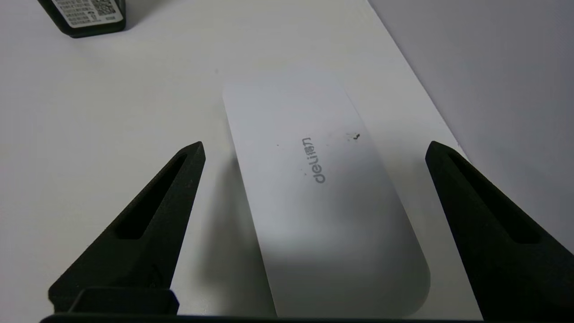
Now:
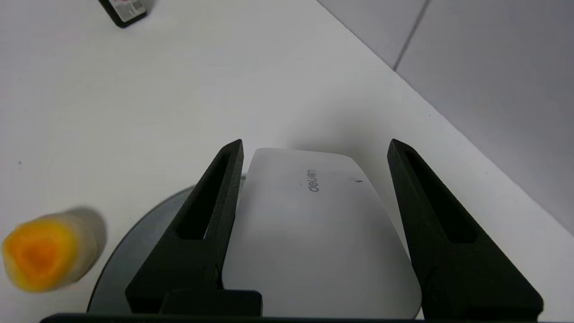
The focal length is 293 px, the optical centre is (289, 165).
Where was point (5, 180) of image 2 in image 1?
out of view
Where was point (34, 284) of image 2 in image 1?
out of view
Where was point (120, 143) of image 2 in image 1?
out of view
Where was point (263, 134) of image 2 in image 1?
out of view
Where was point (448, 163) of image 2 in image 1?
out of view
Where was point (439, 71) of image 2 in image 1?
out of view
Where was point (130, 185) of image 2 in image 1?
out of view
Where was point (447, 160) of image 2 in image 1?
out of view
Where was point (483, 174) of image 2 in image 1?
out of view
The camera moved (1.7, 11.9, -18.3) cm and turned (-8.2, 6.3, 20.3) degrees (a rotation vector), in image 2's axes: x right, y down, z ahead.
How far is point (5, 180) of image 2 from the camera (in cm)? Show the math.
In image 1: out of view, so can't triangulate
Depth ≈ 28.5 cm
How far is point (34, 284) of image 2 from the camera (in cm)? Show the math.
In image 1: out of view, so can't triangulate
Depth ≈ 22.5 cm
